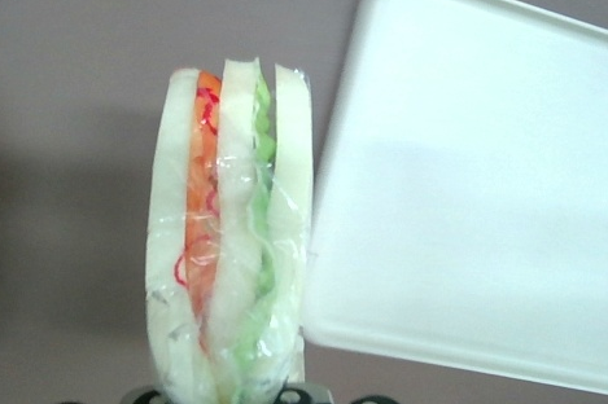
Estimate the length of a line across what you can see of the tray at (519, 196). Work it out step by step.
Real size ≈ 27.3 cm
Edge pixels: (501, 374), (564, 17)
Size in the image = √((564 - 501)² + (374 - 17)²) = 363 px
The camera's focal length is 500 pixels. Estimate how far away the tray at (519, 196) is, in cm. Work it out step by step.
Depth = focal length · real size / size in the image = 500 · 27.3 / 363 = 37.6 cm
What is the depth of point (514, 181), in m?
0.37
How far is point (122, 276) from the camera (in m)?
0.34
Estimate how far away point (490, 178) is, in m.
0.37
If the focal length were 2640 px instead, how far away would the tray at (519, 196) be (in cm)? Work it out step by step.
Depth = focal length · real size / size in the image = 2640 · 27.3 / 363 = 198.5 cm
